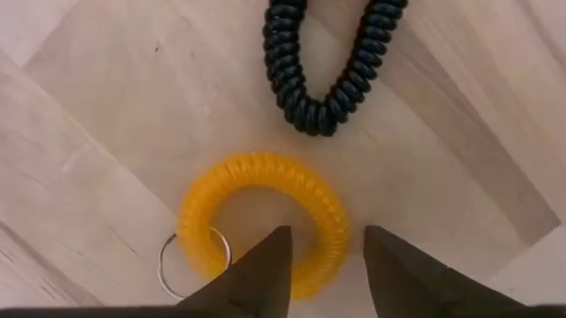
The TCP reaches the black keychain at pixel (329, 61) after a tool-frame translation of 1mm left, 56mm up and 19mm forward.
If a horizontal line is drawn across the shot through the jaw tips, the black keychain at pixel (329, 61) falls above it.
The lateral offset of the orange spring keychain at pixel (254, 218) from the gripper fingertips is 28mm left.
